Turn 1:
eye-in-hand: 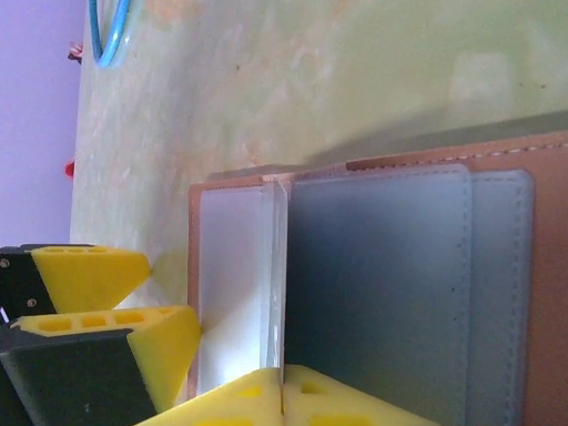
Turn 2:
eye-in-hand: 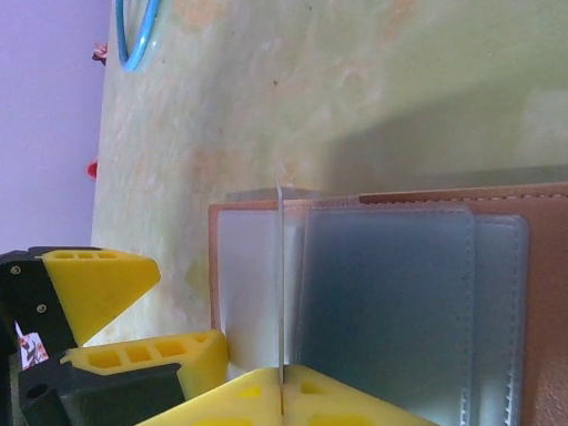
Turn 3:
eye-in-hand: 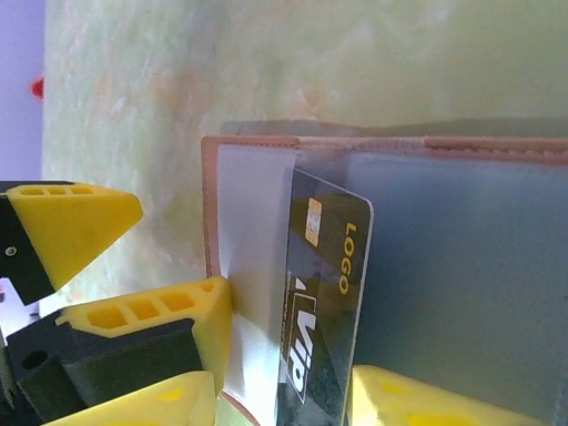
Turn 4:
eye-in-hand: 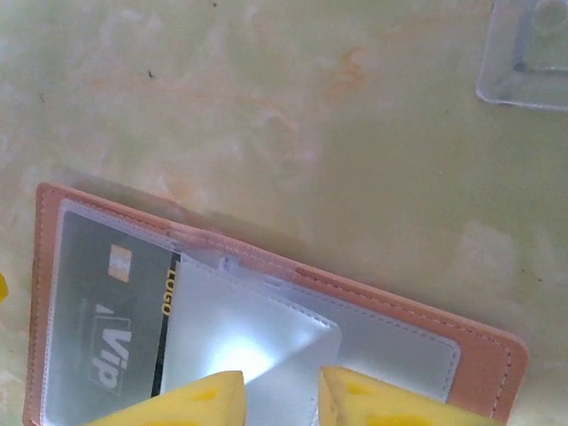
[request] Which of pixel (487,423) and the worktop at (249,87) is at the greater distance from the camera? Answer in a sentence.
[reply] Of pixel (487,423) and the worktop at (249,87), the camera is farther from the worktop at (249,87).
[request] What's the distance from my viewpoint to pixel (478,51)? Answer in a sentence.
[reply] The scene depth at pixel (478,51) is 10.1 cm.
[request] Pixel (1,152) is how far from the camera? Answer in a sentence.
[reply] Pixel (1,152) appears at a camera distance of 17.2 cm.
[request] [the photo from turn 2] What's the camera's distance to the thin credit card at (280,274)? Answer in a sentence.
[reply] The distance between the lens and the thin credit card at (280,274) is 14.3 cm.
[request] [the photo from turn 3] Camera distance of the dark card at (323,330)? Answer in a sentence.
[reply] The estimated depth of the dark card at (323,330) from the camera is 11.1 cm.
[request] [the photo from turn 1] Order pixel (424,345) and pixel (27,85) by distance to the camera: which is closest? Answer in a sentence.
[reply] Of pixel (424,345) and pixel (27,85), the one in front from the camera's view is pixel (424,345).
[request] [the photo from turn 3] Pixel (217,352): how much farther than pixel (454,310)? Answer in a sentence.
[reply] How much farther pixel (217,352) is than pixel (454,310) from the camera: 4.5 cm.
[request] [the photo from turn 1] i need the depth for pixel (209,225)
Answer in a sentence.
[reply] The camera is separated from pixel (209,225) by 17.5 cm.
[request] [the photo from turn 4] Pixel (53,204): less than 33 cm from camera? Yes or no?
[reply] Yes.
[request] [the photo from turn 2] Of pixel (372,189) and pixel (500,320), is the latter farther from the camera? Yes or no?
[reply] No.
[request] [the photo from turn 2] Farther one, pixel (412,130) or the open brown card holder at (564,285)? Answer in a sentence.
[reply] Of the two, pixel (412,130) and the open brown card holder at (564,285), the farther is pixel (412,130).
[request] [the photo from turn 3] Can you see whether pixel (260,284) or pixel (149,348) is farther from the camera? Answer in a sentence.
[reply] Of pixel (260,284) and pixel (149,348), the one farther from the camera is pixel (260,284).
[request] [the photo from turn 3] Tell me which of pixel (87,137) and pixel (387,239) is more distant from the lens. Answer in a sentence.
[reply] As for pixel (87,137) and pixel (387,239), the farther away is pixel (87,137).
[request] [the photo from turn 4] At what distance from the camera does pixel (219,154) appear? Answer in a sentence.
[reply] The depth of pixel (219,154) is 13.1 cm.
